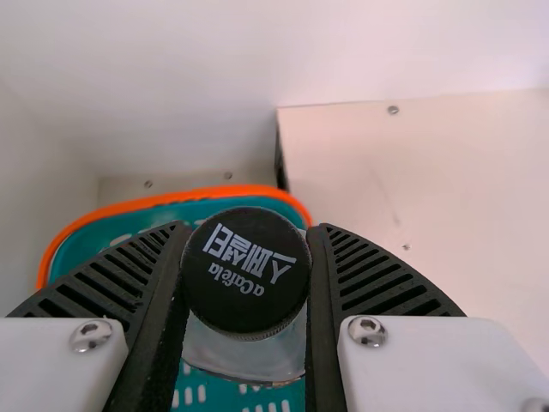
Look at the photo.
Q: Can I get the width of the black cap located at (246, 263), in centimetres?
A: about 3.7 cm
